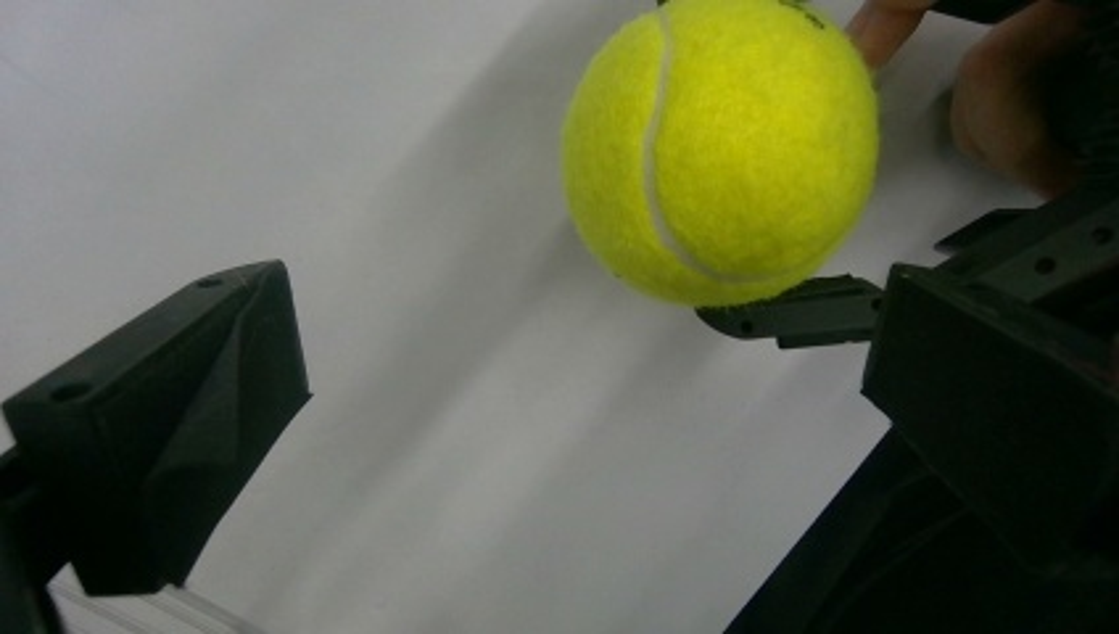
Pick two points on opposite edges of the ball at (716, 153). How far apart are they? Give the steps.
Actual size: about 5.9 cm
Endpoints: (563, 153), (877, 153)
Size in pixels = 877 - 563 = 314 px
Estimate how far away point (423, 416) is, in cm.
18.6
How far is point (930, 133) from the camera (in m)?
0.20
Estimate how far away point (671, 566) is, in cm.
21.1
